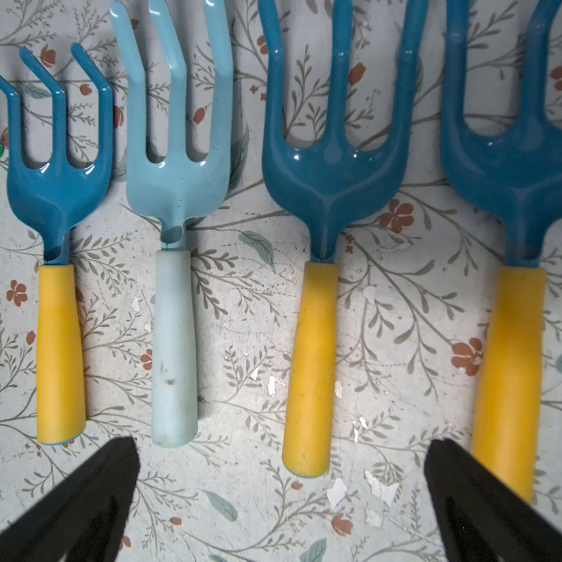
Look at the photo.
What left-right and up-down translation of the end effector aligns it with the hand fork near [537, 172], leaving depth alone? Along its own axes, the gripper should go toward the hand fork near [537, 172] by 4.3 in right and 2.5 in up.
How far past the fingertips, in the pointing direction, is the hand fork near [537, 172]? To be level with the hand fork near [537, 172], the gripper must still advance 3.2 in.
